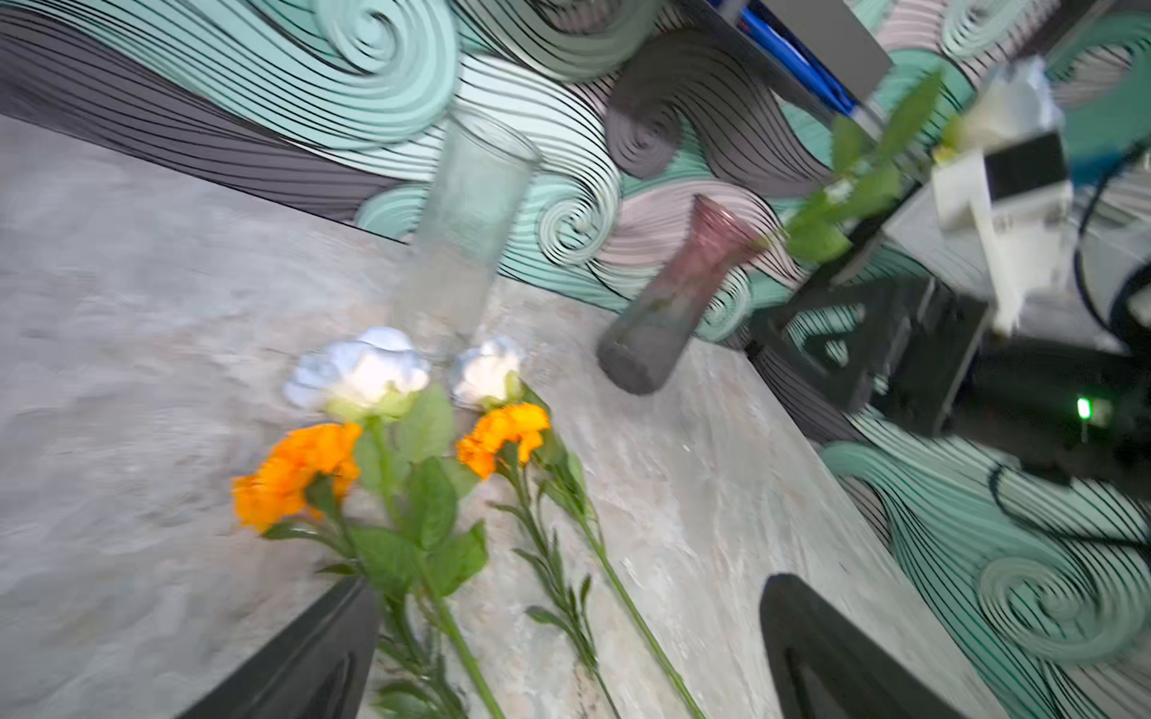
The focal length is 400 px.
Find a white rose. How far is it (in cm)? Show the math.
Pixel: (485, 370)
Edge pixels: (451, 372), (518, 373)
Span in pixels = sqrt((518 - 451)^2 + (373 - 372)^2) = 67 px
Physical span ≈ 5.9 cm
Distance from the camera = focal length * physical span / span in pixels = 400 * 5.9 / 67 = 35.2 cm
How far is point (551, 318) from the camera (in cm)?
56.6
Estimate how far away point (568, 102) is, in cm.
49.2
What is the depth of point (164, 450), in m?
0.244
